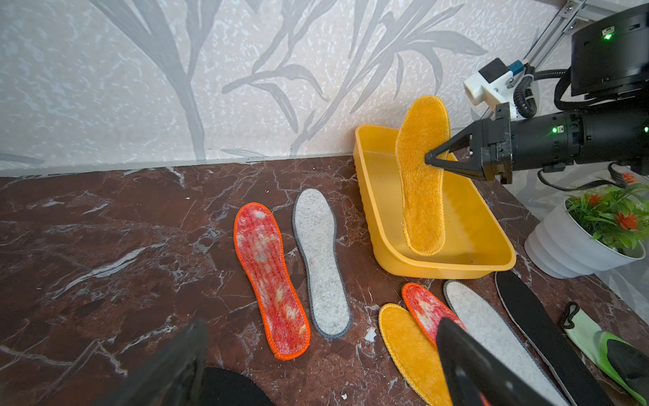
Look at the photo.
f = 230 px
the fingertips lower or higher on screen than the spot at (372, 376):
Higher
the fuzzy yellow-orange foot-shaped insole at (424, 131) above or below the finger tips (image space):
Above
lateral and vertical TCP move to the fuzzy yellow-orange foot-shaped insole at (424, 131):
6.2 inches right and 0.7 inches up
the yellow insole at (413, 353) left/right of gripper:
Right
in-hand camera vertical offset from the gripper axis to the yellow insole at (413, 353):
9.0 inches down
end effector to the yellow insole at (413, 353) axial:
5.1 inches
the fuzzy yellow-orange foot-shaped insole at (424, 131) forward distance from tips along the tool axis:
11.8 inches
